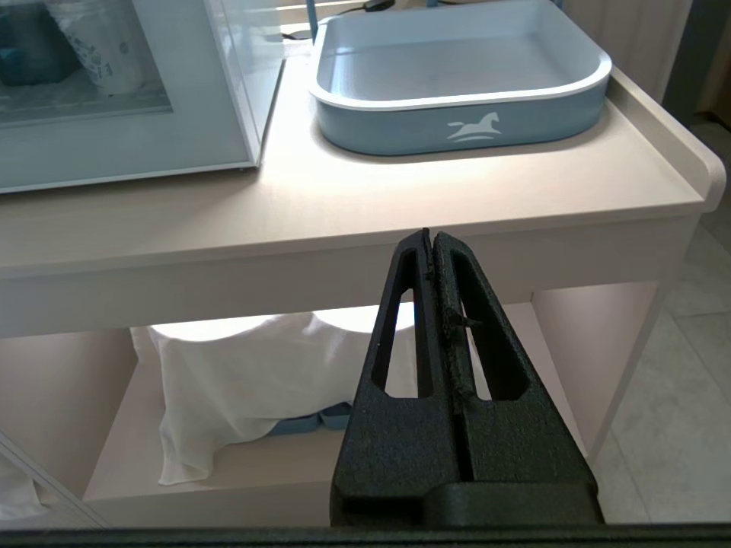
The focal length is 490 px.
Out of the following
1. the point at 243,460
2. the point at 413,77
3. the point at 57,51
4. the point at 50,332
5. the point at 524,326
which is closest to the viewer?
the point at 57,51

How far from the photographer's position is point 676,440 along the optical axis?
3.779 ft

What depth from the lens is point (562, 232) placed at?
0.443m

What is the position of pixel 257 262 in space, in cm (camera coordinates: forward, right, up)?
(45.9, -9.8, 1.0)

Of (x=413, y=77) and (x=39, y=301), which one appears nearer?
(x=39, y=301)

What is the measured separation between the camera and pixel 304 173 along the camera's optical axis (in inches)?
20.37

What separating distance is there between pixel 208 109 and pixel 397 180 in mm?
191

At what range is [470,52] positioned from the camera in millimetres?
714

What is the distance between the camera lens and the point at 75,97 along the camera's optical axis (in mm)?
472

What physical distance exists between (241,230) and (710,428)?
1.262 m

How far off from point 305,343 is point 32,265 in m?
0.347

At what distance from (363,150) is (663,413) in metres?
1.117

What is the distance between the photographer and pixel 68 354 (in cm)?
79.9

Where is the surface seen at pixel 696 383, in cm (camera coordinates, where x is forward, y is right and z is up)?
(124.3, 86.7, -28.8)

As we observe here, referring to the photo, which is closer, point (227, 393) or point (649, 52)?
point (227, 393)

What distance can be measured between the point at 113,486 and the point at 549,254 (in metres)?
0.766

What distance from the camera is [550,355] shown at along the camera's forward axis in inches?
35.32

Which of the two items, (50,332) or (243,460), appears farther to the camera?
(243,460)

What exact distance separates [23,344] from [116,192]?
0.332 metres

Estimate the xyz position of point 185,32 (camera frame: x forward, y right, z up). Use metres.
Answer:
(0.430, -0.154, 0.207)

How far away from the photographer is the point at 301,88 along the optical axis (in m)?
0.677

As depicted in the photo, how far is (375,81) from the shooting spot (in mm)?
676

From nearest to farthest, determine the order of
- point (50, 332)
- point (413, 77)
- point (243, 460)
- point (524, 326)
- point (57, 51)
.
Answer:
point (57, 51) < point (50, 332) < point (413, 77) < point (243, 460) < point (524, 326)
